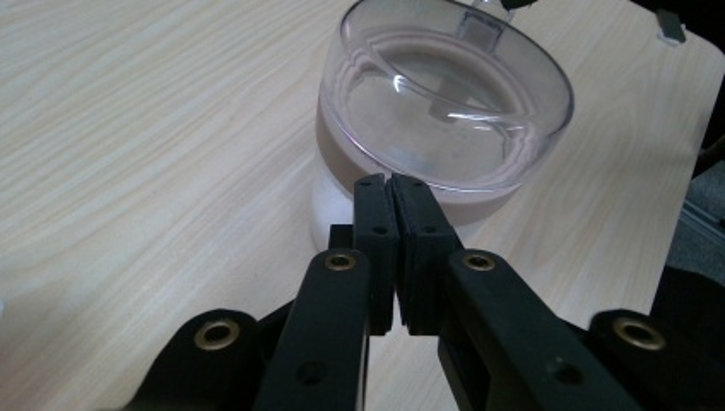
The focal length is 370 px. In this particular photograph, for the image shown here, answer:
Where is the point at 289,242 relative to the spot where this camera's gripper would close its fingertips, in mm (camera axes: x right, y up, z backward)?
(-48, -17, -84)

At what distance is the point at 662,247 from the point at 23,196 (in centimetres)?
36.3

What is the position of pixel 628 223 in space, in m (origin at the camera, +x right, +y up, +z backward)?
(0.171, -0.011, -0.236)

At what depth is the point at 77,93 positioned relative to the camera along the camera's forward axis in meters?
0.220

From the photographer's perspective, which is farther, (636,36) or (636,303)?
(636,36)

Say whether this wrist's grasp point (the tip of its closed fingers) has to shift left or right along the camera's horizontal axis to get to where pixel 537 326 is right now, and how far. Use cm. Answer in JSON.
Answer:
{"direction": "right", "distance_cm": 1.7}

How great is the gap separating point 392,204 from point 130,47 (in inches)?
9.53

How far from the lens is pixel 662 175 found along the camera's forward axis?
26.2 cm

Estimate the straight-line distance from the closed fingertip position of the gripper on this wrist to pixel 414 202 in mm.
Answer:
17

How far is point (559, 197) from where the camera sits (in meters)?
0.238

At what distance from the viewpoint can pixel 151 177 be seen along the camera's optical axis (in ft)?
0.659

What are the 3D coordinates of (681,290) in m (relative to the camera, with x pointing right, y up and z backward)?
(0.278, -0.074, -0.321)

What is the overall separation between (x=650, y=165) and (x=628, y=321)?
0.883 feet

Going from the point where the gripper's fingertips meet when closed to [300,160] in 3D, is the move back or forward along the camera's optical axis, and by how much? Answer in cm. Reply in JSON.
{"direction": "forward", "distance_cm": 11.0}

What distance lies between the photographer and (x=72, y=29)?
0.244 metres

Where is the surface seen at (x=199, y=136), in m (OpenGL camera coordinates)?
(-0.096, 0.041, -0.218)

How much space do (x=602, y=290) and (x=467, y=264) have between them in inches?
7.15

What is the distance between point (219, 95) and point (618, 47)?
346mm

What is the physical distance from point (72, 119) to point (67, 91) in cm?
2.2

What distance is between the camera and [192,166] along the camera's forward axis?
20.8 centimetres

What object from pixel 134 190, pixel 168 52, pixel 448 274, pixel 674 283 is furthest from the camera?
pixel 674 283

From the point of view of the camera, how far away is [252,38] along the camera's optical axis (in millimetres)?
266

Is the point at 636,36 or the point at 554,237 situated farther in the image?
the point at 636,36

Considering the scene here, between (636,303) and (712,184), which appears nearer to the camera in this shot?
(636,303)

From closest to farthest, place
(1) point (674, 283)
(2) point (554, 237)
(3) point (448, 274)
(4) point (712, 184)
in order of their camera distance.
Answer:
(3) point (448, 274), (2) point (554, 237), (1) point (674, 283), (4) point (712, 184)

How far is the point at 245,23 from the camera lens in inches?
10.75

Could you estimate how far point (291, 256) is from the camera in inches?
7.54
